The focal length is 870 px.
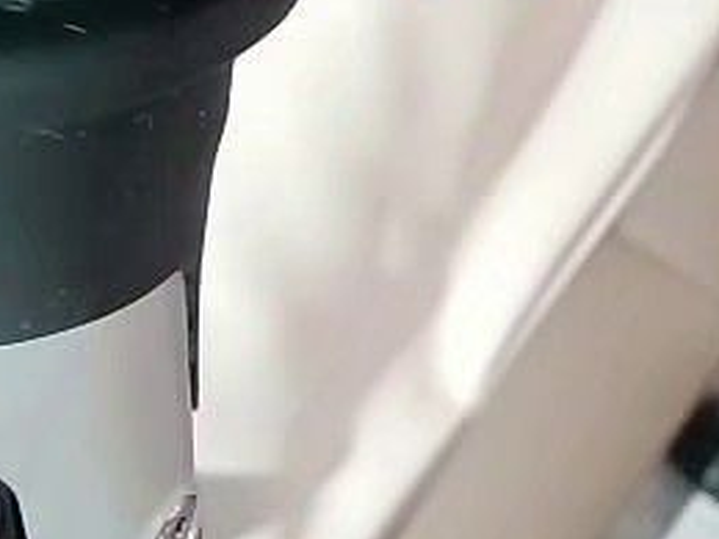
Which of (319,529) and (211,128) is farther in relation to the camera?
(319,529)

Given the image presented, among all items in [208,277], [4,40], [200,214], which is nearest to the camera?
[4,40]

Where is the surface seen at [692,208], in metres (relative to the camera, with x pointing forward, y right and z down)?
(0.355, 0.140, -0.026)

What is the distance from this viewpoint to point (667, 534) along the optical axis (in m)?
0.566

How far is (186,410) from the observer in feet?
0.264

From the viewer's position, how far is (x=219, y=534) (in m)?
0.302

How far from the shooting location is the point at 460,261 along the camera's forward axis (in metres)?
0.317

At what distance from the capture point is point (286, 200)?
10.49 inches

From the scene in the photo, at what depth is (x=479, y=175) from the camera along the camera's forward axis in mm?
294

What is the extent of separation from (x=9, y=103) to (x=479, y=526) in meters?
0.353

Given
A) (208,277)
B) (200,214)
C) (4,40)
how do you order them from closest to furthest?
(4,40) → (200,214) → (208,277)

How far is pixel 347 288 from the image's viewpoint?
0.940 ft

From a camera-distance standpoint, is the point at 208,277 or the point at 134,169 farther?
the point at 208,277

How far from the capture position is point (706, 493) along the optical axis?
21.94 inches

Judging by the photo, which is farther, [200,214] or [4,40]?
[200,214]

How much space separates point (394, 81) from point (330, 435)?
0.426 feet

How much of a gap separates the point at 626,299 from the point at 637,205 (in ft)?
0.131

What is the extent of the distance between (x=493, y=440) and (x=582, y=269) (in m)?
0.080

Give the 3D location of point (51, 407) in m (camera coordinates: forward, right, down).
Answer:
(0.069, -0.023, 0.010)

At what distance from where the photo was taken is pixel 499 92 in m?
0.280

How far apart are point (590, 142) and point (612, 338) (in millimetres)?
90

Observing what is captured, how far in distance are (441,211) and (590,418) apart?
0.132 m

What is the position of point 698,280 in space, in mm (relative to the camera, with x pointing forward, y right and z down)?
(361, 143, 4)
